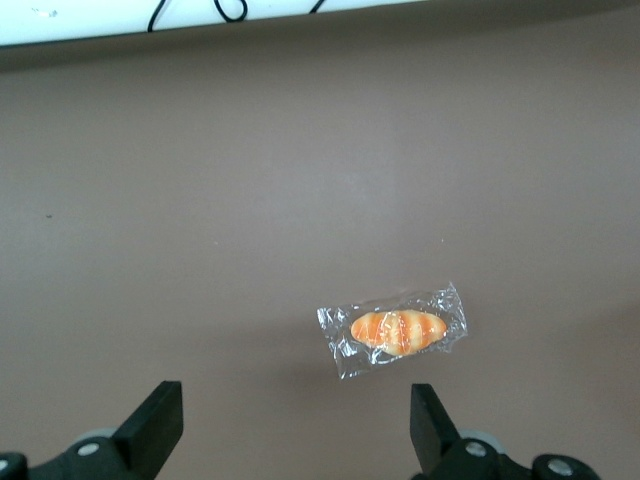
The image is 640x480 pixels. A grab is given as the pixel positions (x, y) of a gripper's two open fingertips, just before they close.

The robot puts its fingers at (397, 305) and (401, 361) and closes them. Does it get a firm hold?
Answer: Yes

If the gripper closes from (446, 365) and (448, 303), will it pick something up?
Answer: No

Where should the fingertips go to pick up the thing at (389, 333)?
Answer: [[397, 363], [400, 301]]

